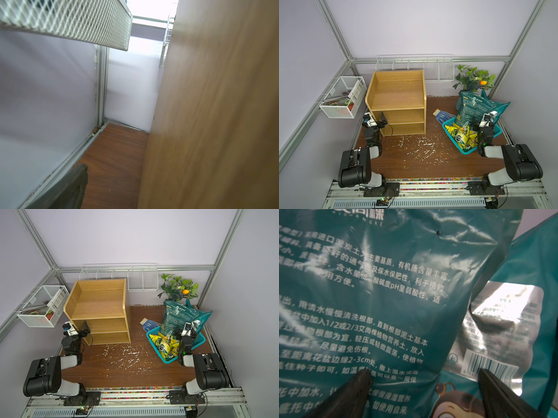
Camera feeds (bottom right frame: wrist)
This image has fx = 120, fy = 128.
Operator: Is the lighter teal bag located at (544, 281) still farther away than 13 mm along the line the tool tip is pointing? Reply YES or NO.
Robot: YES
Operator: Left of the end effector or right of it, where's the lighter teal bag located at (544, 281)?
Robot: right
